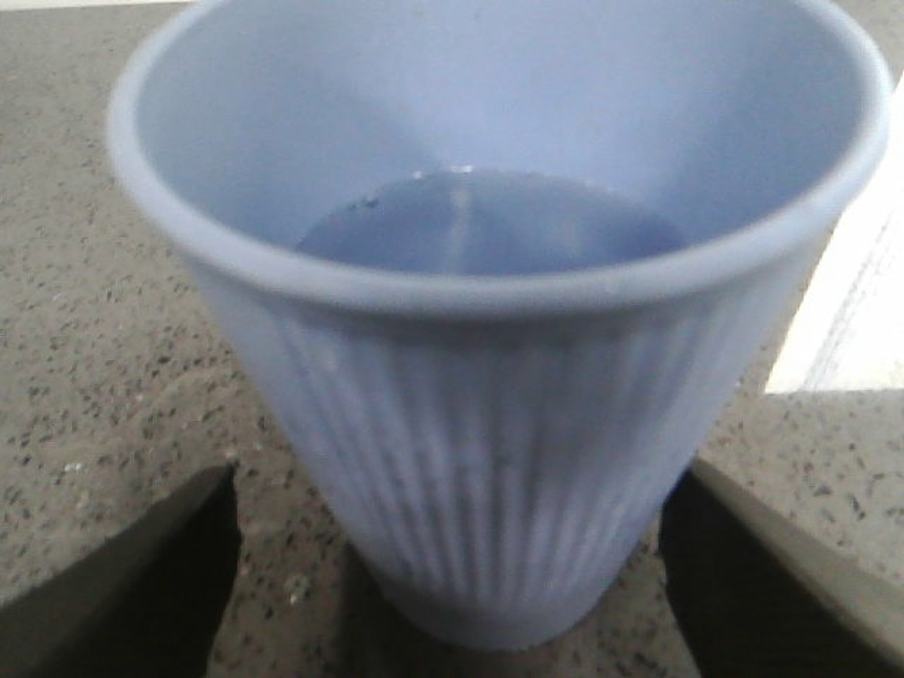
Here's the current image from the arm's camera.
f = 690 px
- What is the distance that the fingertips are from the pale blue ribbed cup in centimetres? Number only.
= 5.3
